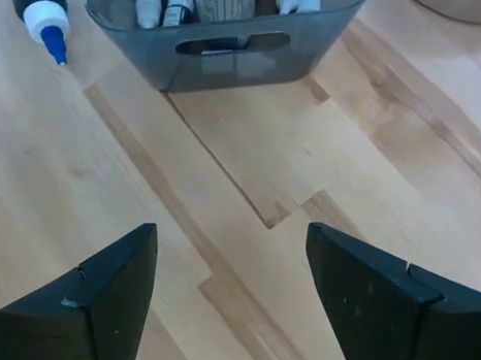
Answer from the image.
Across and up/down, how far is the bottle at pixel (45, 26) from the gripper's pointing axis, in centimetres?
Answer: Left 11.9 centimetres; up 7.7 centimetres
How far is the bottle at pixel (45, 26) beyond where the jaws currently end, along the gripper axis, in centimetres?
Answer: 14.9 centimetres
